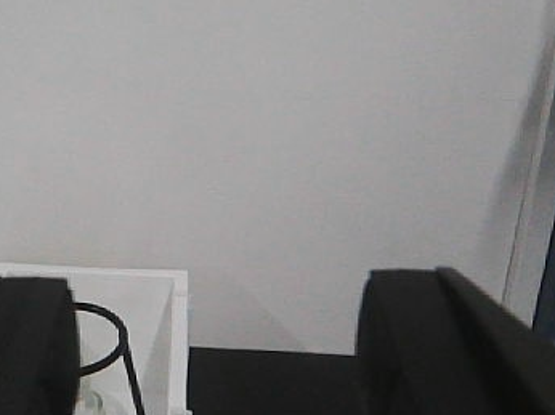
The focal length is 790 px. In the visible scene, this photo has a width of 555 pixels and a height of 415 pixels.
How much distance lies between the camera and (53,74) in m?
0.64

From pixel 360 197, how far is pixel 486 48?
0.17 m

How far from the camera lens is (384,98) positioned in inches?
26.58

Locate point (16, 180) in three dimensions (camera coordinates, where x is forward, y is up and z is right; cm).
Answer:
(67.9, 2.3, -22.6)

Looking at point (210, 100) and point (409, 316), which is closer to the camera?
point (409, 316)

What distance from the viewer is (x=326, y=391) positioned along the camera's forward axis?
2.368ft

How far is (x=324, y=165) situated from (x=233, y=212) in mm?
91

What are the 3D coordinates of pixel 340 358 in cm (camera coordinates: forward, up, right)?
(76.9, -13.9, 5.9)

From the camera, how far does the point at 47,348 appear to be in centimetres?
9.5

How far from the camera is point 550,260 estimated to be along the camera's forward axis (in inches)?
28.76

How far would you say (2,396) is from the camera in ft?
0.28

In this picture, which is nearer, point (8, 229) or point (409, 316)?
point (409, 316)

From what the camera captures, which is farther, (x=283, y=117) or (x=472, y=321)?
(x=283, y=117)

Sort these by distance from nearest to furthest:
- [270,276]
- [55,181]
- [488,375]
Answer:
[488,375], [55,181], [270,276]

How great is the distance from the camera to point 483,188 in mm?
716

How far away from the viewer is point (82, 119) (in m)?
0.66

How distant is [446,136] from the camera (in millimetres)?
694

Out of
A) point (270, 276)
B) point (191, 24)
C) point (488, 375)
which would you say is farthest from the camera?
point (270, 276)

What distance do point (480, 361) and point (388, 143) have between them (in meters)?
0.61

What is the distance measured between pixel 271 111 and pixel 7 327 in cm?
58.3

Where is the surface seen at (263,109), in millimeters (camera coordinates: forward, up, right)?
(670, 83, -11)

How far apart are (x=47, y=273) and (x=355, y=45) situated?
1.029 ft

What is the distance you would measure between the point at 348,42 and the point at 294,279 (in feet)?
0.74
